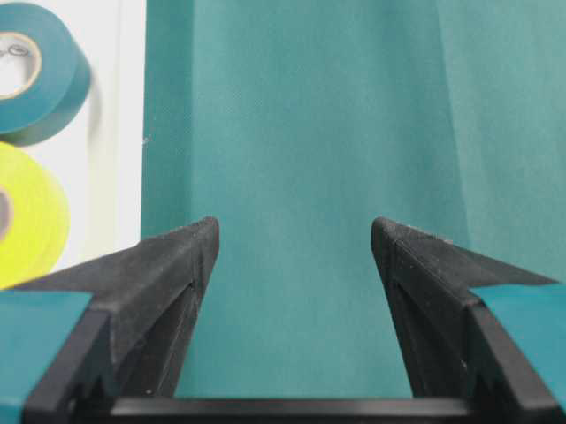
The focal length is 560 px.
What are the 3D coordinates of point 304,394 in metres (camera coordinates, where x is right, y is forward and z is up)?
(0.014, 0.248, -0.082)

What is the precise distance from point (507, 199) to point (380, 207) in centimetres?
5.9

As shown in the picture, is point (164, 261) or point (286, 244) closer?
point (164, 261)

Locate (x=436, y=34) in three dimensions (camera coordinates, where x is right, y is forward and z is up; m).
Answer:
(0.083, 0.288, 0.089)

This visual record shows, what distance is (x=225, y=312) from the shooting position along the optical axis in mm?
259

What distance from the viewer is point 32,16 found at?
28.2 cm

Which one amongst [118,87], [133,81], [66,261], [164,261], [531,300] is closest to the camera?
[531,300]

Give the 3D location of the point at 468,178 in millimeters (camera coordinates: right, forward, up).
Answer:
(93, 268, 14)

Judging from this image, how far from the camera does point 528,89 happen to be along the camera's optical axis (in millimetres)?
277

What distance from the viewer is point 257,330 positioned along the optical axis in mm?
256

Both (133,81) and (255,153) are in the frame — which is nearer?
(133,81)

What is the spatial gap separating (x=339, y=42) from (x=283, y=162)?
71 millimetres

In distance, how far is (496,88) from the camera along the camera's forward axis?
0.278 metres

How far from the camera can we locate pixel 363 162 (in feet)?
0.896

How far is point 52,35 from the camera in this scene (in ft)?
0.916

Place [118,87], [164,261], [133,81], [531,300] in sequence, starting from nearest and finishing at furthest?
1. [531,300]
2. [164,261]
3. [133,81]
4. [118,87]

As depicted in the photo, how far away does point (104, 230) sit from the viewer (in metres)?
0.273

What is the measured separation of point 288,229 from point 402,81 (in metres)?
0.095

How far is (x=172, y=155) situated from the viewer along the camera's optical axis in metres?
0.280

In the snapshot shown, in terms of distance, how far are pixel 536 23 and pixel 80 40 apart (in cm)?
23.8

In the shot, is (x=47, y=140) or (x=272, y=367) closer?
(x=272, y=367)

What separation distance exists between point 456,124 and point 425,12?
2.52 inches
